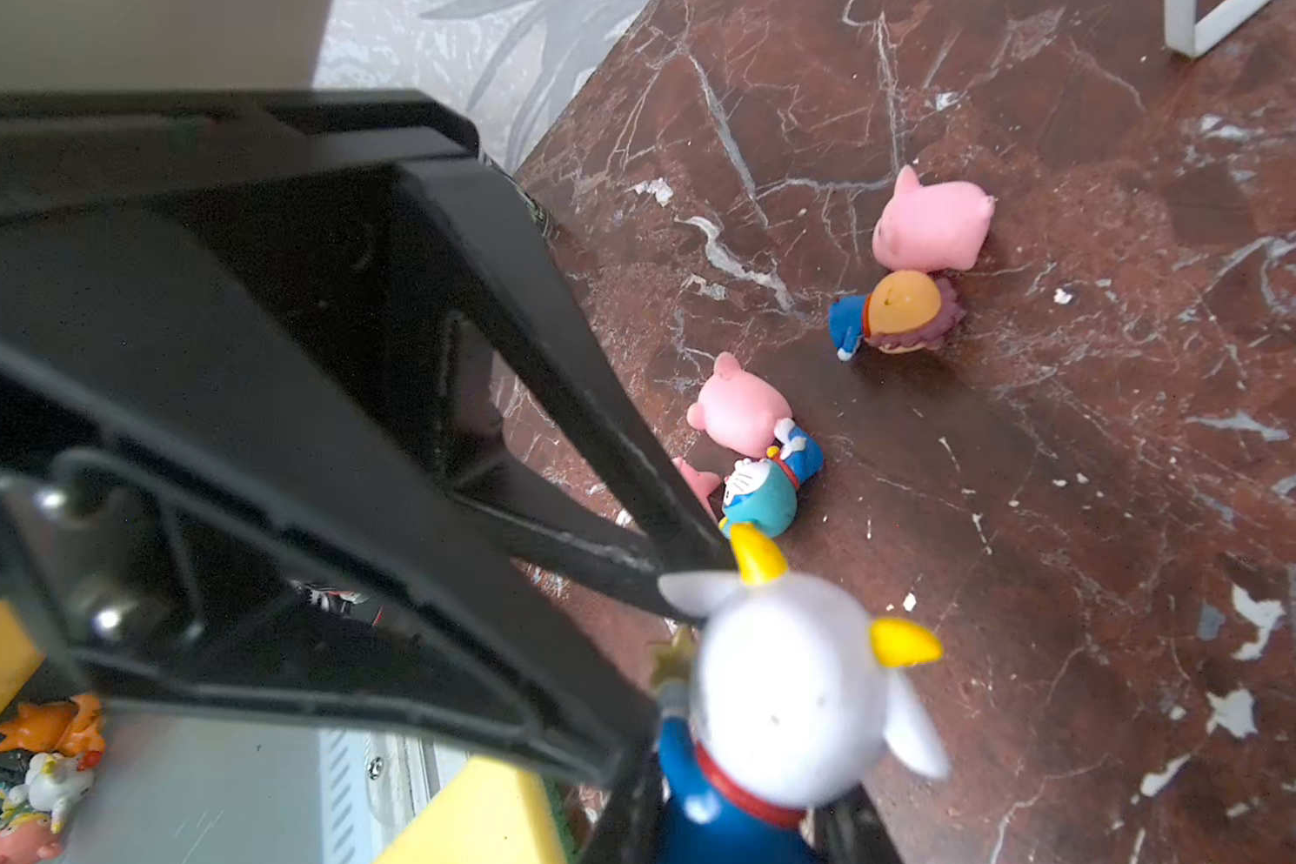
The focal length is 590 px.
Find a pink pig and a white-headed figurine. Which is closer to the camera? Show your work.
Pink pig: pixel (936, 222), depth ≈ 22.4 cm
White-headed figurine: pixel (796, 700), depth ≈ 6.9 cm
Comparison: 6.9 < 22.4
Closer to the camera: white-headed figurine
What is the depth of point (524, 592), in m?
0.07
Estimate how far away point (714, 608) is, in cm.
8.2
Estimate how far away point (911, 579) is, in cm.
20.1
